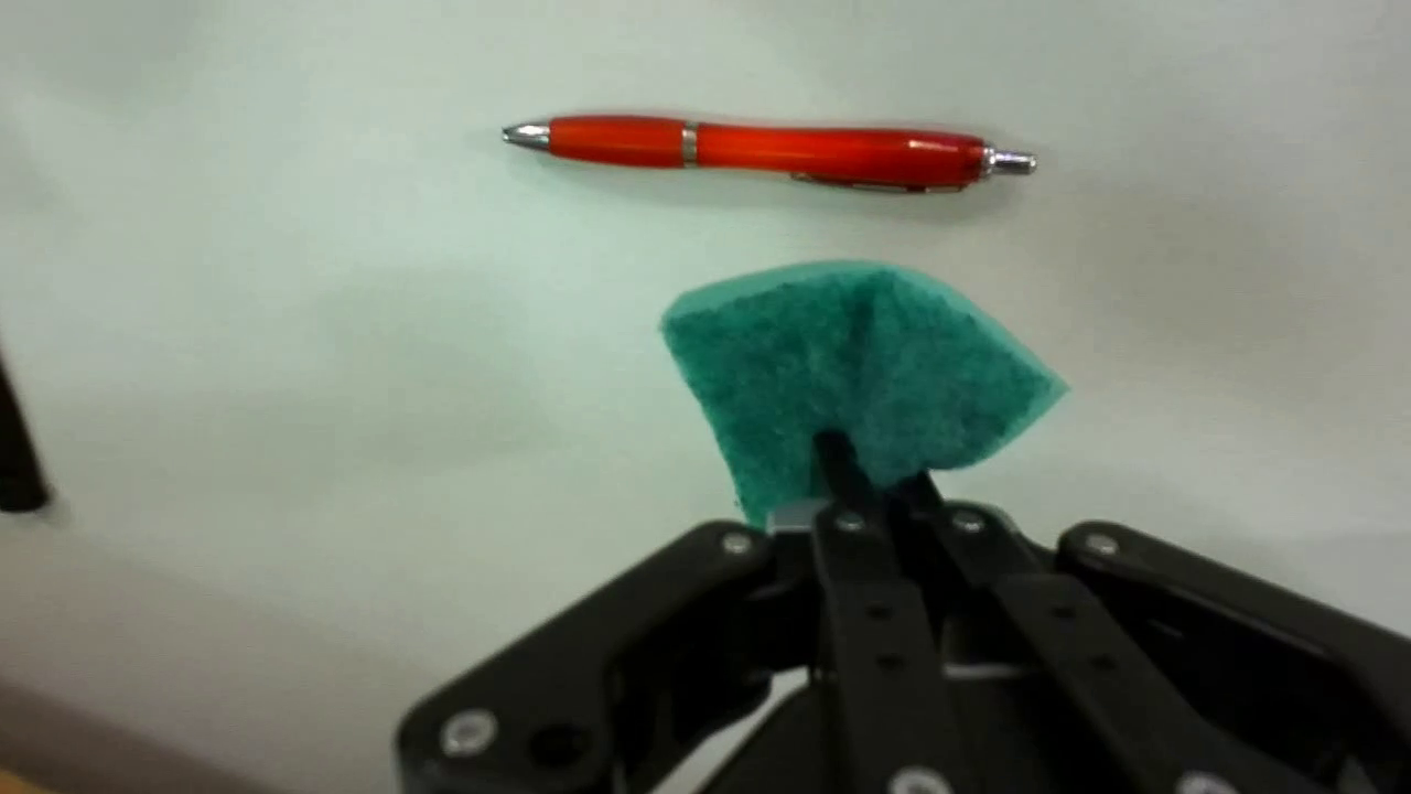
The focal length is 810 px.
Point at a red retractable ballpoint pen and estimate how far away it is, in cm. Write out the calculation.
Location: (839, 151)
Endpoints: (505, 140), (1035, 166)
Span in the image = sqrt((1035 - 505)**2 + (166 - 140)**2) = 531 px
Real span ~ 13.7 cm
Distance from the camera = focal length * real span / span in the image = 810 * 13.7 / 531 = 20.9 cm
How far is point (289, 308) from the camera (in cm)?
25.8
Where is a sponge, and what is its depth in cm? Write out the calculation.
Location: (794, 363)
Endpoints: (704, 414), (1002, 328)
Span in the image = sqrt((1002 - 704)**2 + (414 - 328)**2) = 310 px
Real span ~ 5.9 cm
Distance from the camera = focal length * real span / span in the image = 810 * 5.9 / 310 = 15.4 cm
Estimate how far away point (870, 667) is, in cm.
8.8
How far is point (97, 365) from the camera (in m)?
0.281
